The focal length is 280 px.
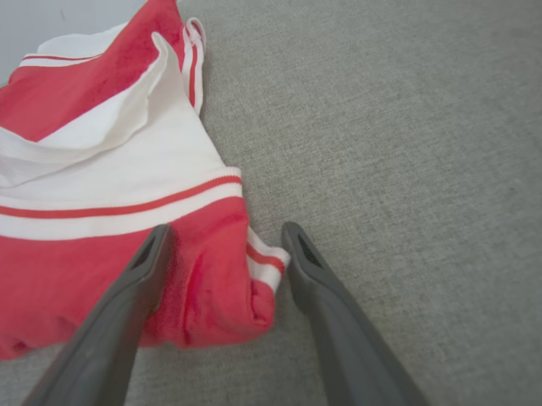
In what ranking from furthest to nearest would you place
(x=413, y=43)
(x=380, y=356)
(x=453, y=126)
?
(x=413, y=43), (x=453, y=126), (x=380, y=356)

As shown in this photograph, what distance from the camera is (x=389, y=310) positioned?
0.285ft

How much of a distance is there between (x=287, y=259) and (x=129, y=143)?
0.331 ft

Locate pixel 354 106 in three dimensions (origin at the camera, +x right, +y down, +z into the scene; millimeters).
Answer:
(37, -43, 133)

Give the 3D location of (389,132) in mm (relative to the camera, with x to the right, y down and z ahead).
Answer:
(48, -28, 122)

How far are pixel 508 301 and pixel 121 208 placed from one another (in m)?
0.141

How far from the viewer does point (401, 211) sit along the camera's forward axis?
0.103m

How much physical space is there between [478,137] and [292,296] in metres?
0.093

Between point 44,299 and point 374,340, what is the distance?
115 millimetres

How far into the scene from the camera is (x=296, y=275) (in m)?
0.087

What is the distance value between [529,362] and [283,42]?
181mm

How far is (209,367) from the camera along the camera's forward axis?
0.276 feet

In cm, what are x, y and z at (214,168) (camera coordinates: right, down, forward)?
(-2.5, -1.5, 12.3)

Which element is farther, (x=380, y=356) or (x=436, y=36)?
(x=436, y=36)

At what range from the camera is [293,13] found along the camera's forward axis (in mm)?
195

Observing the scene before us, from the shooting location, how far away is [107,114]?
0.143m

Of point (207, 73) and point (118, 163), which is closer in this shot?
point (118, 163)

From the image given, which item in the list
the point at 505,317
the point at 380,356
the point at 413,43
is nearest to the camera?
the point at 380,356

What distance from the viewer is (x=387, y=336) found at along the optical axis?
83 millimetres

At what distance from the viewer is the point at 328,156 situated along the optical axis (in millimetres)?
120

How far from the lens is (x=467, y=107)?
0.123m

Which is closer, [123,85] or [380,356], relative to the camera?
[380,356]

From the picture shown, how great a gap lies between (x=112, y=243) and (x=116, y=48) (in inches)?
5.09
